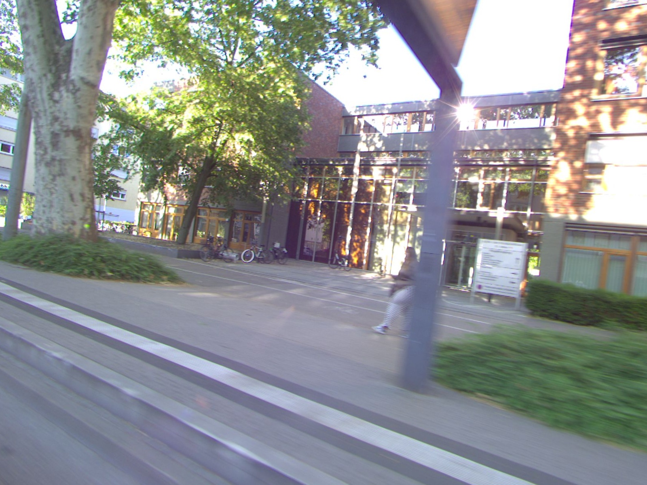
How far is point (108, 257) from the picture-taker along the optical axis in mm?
9017

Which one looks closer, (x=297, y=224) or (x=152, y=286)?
(x=152, y=286)

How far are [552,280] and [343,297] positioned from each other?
7.46 metres

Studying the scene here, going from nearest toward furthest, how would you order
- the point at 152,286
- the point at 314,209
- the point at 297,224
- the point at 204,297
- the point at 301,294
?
the point at 204,297, the point at 152,286, the point at 301,294, the point at 297,224, the point at 314,209

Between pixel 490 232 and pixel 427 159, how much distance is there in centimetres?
1782

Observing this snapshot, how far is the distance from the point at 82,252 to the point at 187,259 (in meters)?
10.3

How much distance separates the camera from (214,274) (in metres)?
14.4

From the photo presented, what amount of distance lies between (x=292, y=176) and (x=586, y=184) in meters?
15.4

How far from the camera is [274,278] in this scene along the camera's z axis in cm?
1509

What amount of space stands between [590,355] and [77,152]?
1009 cm

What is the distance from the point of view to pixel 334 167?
28.3m

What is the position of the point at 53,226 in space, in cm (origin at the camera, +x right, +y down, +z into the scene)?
(-606, -34, 924)

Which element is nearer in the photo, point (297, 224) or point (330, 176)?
point (330, 176)

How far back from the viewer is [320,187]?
34.2 m

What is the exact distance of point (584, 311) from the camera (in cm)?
1136

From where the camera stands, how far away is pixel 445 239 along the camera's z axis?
11.8ft

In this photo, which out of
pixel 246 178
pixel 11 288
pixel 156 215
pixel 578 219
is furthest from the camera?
pixel 156 215

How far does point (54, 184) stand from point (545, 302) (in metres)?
13.3

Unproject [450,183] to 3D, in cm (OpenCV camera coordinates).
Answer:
(115, -52, 359)

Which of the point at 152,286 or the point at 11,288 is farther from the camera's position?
the point at 152,286

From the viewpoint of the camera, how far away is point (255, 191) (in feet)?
87.8

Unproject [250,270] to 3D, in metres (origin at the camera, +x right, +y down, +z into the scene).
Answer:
(-3.05, 1.16, 16.85)

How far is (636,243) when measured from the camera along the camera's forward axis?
12.4 metres
